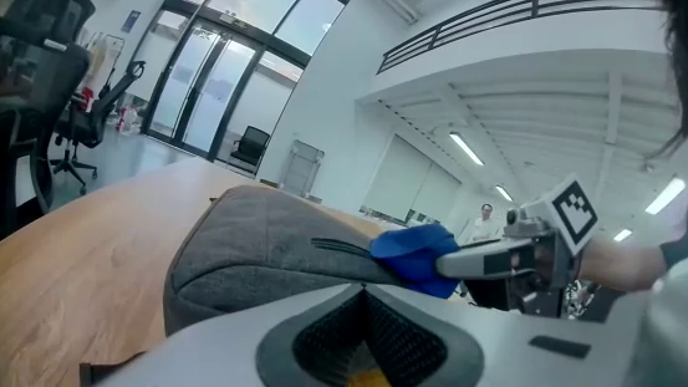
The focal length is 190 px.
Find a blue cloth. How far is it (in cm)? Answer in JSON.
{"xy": [406, 251], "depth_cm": 19.4}
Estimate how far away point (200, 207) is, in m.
0.380
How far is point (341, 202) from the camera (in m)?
4.290
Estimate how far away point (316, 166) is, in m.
3.726
